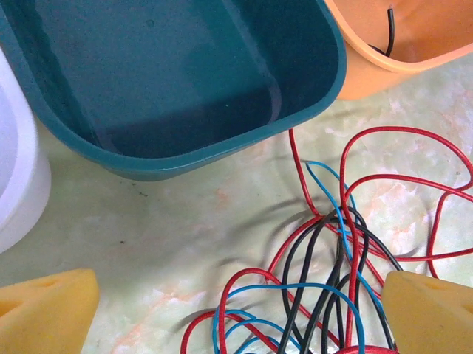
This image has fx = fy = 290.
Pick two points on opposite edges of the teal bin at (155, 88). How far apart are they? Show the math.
Physical span ≈ 14.7 cm
Opposite edges: (24, 90), (339, 90)
Span in the image = 339 - 24 = 315 px
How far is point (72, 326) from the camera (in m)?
0.08
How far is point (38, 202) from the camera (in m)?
0.14
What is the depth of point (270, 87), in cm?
21.8
